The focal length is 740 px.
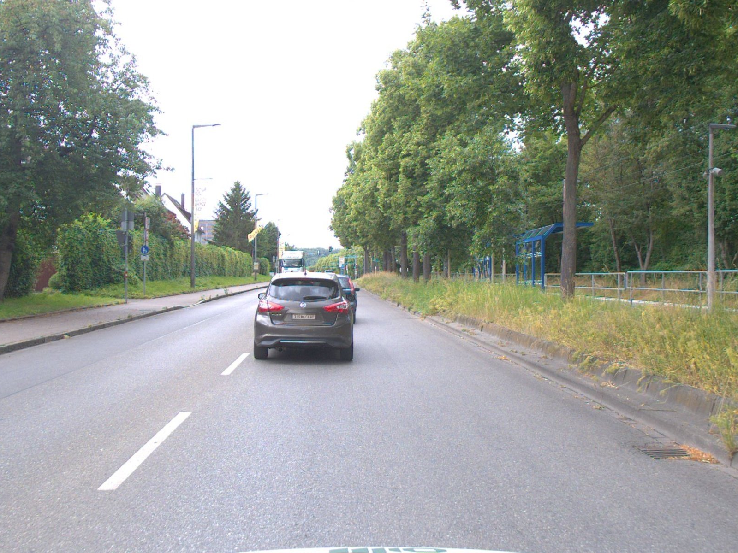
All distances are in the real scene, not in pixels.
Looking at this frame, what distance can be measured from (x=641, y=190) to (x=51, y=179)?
1388 inches

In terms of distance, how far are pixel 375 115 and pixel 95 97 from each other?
27.0 m

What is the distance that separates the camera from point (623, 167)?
177 feet

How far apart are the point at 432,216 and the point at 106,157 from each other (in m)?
15.0

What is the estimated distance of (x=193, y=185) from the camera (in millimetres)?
51353

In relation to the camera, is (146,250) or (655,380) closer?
(655,380)

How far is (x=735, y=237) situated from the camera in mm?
37643

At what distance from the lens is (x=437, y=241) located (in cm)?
3333

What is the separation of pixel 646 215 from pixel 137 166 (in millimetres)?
33574

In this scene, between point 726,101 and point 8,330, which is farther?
point 8,330

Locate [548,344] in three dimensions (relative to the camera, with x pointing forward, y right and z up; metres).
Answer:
(13.50, 3.22, -1.18)

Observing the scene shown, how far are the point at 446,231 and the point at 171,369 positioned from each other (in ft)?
76.3

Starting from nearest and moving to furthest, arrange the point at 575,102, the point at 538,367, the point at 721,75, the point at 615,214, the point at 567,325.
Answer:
the point at 721,75
the point at 538,367
the point at 567,325
the point at 575,102
the point at 615,214

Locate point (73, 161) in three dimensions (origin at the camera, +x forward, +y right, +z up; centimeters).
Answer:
(2563, -1029, 381)

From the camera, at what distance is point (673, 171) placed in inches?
1490

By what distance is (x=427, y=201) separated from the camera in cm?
3403

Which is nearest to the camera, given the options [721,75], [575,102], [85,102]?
[721,75]

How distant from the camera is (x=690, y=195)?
37488 millimetres

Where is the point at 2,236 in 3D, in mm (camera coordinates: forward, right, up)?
(28152, -14029, 1459)

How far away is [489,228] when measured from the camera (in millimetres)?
24711

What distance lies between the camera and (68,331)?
18546 mm

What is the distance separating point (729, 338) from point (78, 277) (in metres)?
35.0
